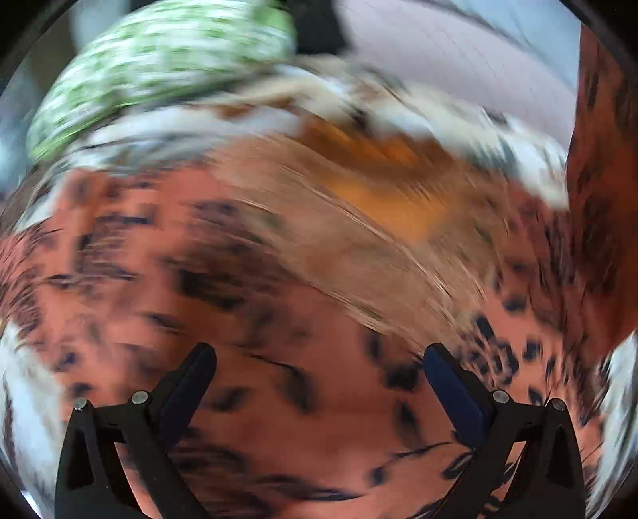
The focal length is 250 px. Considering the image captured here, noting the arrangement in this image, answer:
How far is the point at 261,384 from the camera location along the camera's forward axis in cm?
9.9

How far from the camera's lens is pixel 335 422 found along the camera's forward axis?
93mm

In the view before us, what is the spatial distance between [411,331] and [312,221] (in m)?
0.083

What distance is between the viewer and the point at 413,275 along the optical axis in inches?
5.15

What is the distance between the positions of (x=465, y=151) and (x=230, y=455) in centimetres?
32.6

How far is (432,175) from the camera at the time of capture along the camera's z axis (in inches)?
6.76

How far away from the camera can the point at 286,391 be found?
98 mm

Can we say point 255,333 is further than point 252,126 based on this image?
No

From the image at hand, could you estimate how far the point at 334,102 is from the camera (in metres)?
0.232

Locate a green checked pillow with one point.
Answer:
[160,68]

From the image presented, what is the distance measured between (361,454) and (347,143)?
212 mm

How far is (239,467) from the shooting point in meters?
0.076

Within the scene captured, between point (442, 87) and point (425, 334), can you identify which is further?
point (442, 87)

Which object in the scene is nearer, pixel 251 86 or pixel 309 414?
pixel 309 414

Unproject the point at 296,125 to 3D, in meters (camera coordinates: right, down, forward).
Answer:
(-0.020, -0.140, 0.198)

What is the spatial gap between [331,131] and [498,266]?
0.173 meters

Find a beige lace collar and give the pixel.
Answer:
(359, 256)

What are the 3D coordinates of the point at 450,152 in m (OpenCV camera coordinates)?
(0.131, -0.120, 0.193)

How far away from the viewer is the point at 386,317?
0.119 m
